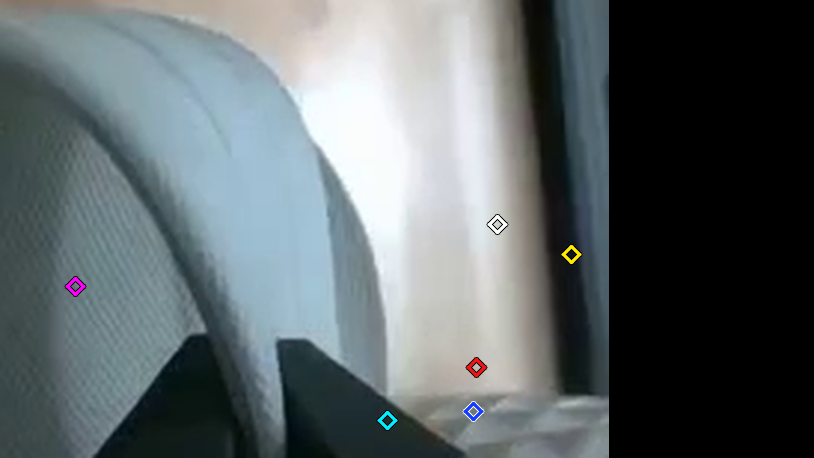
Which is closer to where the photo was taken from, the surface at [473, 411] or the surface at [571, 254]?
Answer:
surface at [473, 411]
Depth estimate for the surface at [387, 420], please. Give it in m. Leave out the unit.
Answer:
0.085
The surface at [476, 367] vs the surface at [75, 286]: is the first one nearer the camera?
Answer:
no
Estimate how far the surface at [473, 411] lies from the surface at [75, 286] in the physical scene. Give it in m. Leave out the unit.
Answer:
0.183
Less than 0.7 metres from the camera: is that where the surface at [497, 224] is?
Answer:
yes
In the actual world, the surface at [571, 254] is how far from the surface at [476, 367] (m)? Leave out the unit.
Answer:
0.073
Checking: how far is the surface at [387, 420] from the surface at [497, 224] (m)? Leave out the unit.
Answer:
0.298
